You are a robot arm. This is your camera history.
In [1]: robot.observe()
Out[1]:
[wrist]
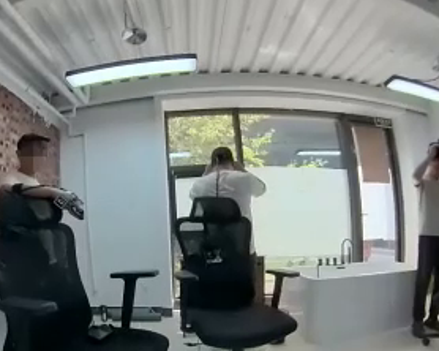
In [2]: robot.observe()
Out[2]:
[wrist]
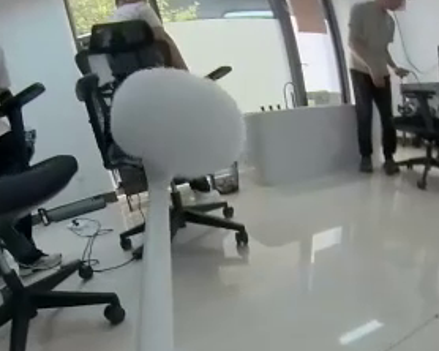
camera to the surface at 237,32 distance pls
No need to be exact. 301 cm
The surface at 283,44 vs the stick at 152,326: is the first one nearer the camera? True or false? False
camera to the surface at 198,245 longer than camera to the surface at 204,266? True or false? True
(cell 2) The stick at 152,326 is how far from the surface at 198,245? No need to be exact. 104 cm
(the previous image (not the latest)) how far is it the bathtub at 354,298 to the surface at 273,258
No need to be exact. 126 cm
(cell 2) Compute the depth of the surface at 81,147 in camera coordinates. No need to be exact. 226 cm
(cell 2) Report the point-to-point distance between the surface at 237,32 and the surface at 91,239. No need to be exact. 294 cm
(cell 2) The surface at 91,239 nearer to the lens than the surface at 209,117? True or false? False
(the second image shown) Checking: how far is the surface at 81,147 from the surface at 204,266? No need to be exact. 203 cm
